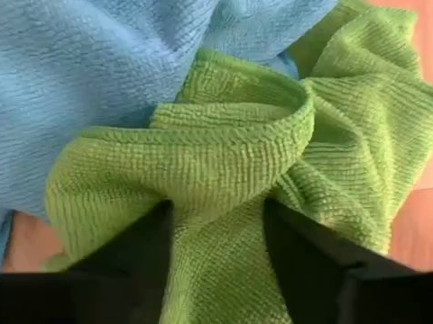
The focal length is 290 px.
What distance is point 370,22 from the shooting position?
0.442 ft

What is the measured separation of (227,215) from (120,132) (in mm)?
48

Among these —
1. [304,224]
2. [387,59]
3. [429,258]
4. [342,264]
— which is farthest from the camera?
[429,258]

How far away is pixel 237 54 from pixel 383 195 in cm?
8.2

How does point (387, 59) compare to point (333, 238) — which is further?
point (387, 59)

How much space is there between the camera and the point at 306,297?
0.076m

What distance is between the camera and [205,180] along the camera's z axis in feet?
0.298

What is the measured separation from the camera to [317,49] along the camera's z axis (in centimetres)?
14.5

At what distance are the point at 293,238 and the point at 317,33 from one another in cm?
10.7

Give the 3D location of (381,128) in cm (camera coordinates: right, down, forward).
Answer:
(6.7, -1.3, 12.3)

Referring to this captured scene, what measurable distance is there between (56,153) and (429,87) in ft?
0.499

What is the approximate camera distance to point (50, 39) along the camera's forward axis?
0.275 ft

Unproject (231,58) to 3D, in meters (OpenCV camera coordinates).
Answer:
(0.005, -0.038, 0.107)

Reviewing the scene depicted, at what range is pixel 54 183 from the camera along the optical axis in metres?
0.092

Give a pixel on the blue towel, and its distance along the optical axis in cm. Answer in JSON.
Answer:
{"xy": [36, 81], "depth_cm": 9.2}

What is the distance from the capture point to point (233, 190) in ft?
0.307

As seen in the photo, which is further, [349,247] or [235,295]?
[235,295]

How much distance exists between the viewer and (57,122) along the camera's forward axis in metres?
0.098

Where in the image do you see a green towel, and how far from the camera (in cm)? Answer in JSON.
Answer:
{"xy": [333, 154], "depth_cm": 11.4}
